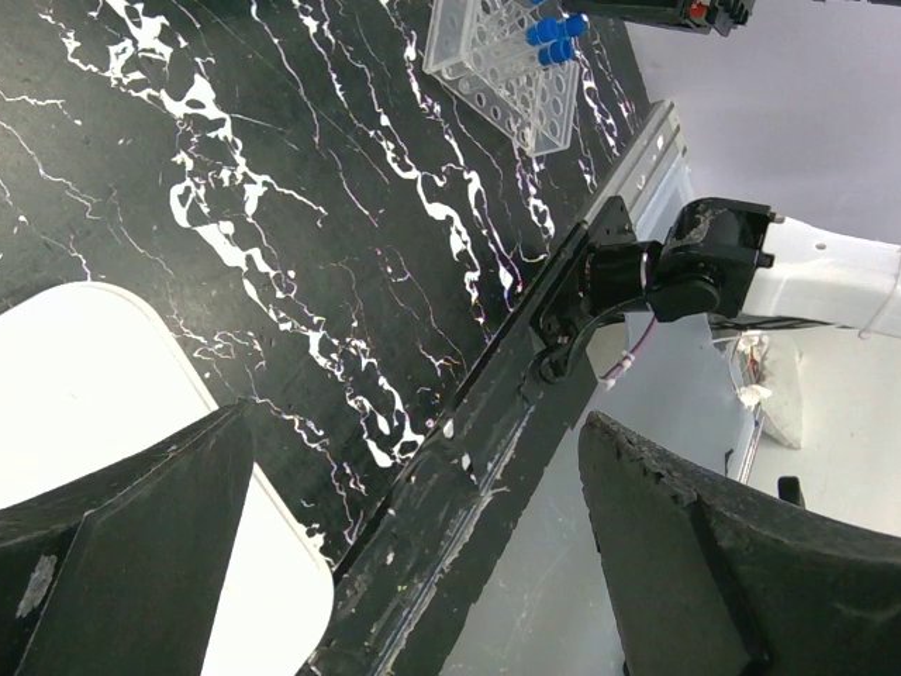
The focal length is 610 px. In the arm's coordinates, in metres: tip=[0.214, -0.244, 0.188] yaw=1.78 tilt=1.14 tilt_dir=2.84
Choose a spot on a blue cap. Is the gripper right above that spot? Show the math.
Blue cap: pixel (545, 31)
Going straight down, the gripper lands at: (132, 394)
Gap right in the picture ≈ 0.205 m
Gap up in the picture ≈ 0.215 m
Picture right, in the arm's axes = (cos(yaw), sin(yaw)) = (cos(1.78), sin(1.78)) = (-0.208, 0.978)
Picture up, in the arm's axes = (-sin(yaw), cos(yaw)) = (-0.978, -0.208)
Move = gap right · picture right + gap up · picture up = 0.205 · (-0.208, 0.978) + 0.215 · (-0.978, -0.208) = (-0.253, 0.156) m
Target = tip + move = (0.214, -0.244) + (-0.253, 0.156) = (-0.039, -0.088) m
Distance to move = √((-0.253)² + 0.156²) = 0.297 m
Lined up (within 0.02 m)? 0.297 ≥ 0.02, so no
